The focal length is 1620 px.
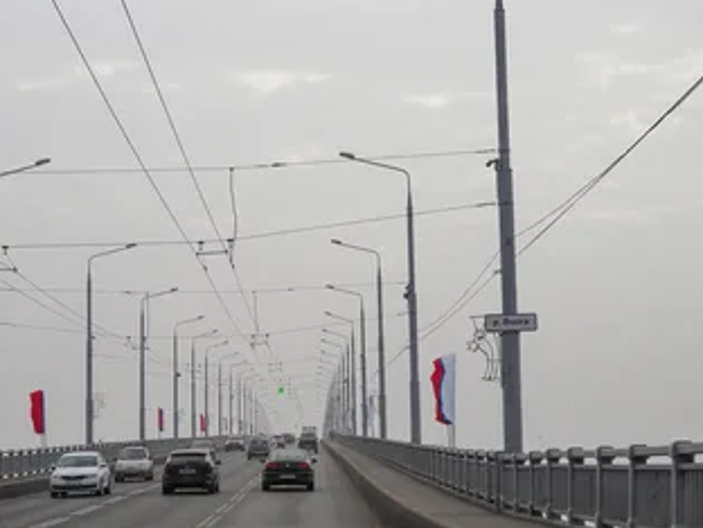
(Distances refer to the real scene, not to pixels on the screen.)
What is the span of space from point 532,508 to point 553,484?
1.98 m

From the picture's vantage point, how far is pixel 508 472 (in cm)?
3046

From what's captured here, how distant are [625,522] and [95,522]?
19.8m

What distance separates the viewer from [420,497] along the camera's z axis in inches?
1493

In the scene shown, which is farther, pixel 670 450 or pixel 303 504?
pixel 303 504

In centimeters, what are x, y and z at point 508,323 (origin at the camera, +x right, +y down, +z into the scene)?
(269, 103, 2804)

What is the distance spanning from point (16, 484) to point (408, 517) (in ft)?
95.9

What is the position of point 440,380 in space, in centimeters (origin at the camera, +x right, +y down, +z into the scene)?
(281, 368, 5151)

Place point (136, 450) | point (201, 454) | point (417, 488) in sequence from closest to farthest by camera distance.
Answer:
point (417, 488) → point (201, 454) → point (136, 450)

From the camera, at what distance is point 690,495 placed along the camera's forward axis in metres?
16.7

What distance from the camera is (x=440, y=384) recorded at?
50.8m

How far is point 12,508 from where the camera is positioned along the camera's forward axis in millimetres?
46695

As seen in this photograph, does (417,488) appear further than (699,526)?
Yes

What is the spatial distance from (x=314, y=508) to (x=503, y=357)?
15477 mm

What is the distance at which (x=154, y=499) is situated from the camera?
51.0 m

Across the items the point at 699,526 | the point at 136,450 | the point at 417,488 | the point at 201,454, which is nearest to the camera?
the point at 699,526

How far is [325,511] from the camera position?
41.8 metres

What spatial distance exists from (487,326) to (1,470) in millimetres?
35957

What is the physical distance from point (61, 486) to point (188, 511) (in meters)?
12.8

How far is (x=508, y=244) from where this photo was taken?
29.3 meters

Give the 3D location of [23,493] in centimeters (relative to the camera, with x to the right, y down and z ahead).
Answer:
(-1175, 820, 5780)

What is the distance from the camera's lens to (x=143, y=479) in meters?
71.9
